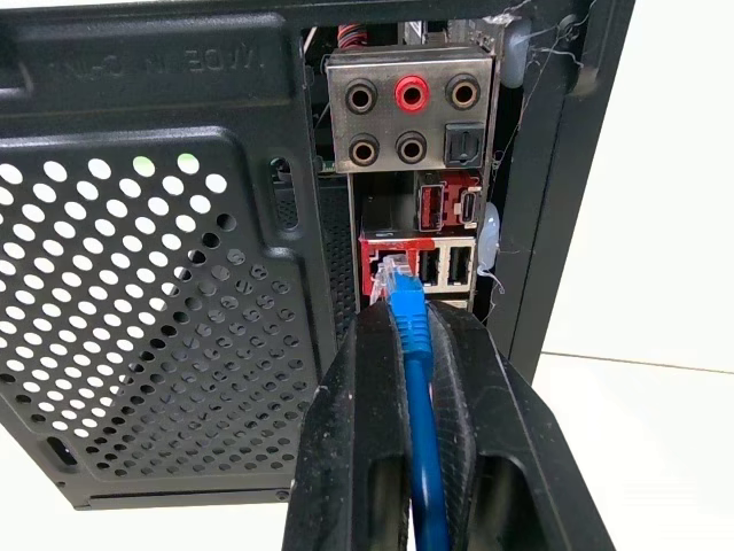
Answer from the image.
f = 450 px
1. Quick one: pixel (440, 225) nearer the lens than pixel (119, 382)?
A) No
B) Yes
B
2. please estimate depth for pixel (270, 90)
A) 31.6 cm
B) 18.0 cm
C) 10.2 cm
C
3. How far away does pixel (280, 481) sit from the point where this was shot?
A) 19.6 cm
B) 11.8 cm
A
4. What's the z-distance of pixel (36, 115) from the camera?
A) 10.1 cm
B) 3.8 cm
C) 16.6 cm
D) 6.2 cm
A
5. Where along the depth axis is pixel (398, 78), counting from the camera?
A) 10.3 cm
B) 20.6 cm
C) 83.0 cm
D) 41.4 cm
A
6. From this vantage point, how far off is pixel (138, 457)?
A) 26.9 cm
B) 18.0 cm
B
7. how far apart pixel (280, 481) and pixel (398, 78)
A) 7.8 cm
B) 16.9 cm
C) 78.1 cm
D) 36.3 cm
B
